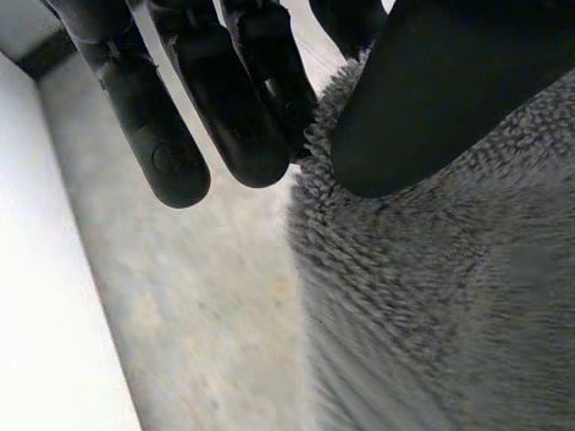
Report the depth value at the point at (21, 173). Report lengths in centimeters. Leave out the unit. 82.5
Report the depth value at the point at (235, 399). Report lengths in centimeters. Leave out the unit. 68.4
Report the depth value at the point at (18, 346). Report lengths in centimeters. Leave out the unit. 59.3
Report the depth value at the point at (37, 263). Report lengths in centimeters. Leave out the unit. 72.1
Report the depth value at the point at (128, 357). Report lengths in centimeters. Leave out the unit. 76.2
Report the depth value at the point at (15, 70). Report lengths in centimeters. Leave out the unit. 103.6
